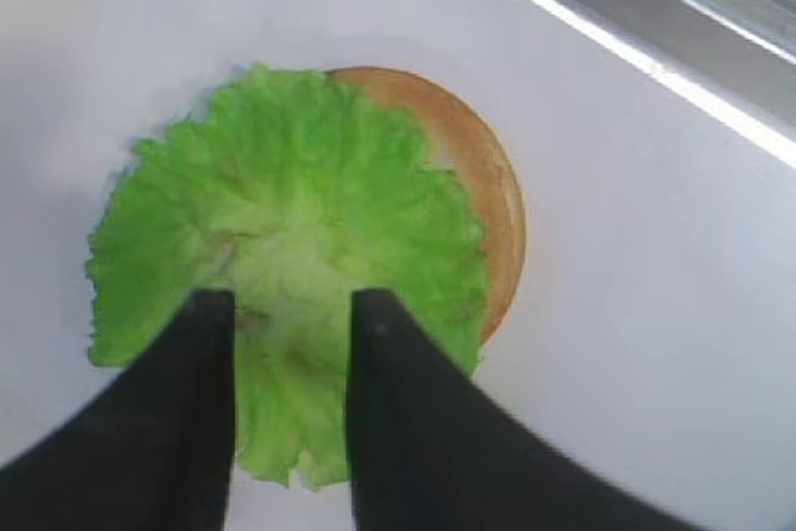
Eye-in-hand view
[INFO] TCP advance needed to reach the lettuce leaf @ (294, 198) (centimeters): 13
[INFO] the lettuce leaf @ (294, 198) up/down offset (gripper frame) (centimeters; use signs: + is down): 3
